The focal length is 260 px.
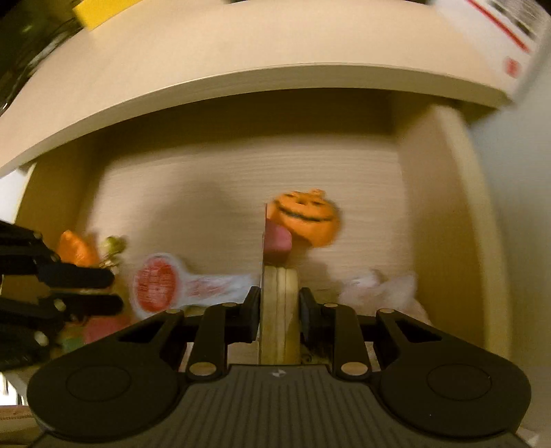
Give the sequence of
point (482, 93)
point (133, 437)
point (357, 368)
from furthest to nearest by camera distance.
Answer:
point (482, 93), point (357, 368), point (133, 437)

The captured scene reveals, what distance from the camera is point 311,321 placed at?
3.89 inches

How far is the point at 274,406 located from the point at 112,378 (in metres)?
0.04

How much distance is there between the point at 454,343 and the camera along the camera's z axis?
6.0cm

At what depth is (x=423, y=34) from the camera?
131 mm

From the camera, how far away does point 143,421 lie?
3.6 cm

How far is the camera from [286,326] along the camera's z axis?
0.404 ft

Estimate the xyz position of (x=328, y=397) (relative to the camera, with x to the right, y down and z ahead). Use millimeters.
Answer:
(10, 34, 47)

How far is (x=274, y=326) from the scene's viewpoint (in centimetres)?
12.2

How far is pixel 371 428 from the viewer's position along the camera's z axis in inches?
1.45

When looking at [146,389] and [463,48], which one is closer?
[146,389]

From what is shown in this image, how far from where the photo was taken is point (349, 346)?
0.219ft

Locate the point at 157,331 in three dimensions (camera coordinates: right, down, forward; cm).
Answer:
(-4.3, 3.3, 7.8)

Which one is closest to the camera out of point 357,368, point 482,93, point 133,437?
point 133,437

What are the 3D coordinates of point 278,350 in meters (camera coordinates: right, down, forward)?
(-0.002, 0.053, 0.114)

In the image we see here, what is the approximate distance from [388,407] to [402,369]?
0.01 meters

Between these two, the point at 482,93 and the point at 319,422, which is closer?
the point at 319,422

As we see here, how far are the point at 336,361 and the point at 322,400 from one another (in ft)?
0.05

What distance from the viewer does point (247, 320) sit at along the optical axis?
9.4cm

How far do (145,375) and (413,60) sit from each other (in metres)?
0.20

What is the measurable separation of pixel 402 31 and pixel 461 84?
2.60 inches

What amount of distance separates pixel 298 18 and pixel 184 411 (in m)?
0.25

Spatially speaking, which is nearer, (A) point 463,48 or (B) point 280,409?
(B) point 280,409
